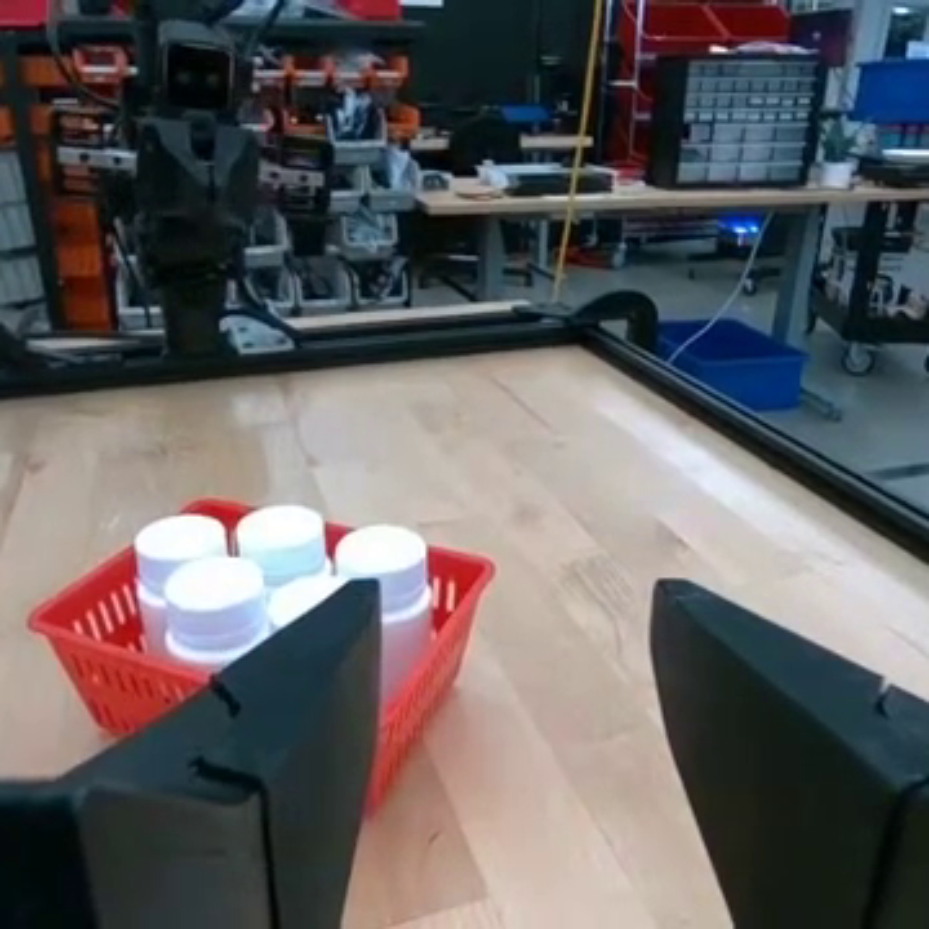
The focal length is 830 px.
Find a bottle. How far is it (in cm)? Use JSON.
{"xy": [218, 628], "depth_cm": 29.1}
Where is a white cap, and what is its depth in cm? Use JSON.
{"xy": [184, 540], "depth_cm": 33.3}
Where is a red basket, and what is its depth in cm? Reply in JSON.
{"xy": [132, 685], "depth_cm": 30.1}
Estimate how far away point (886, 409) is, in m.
2.890
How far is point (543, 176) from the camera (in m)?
2.386
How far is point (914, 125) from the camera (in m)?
2.784
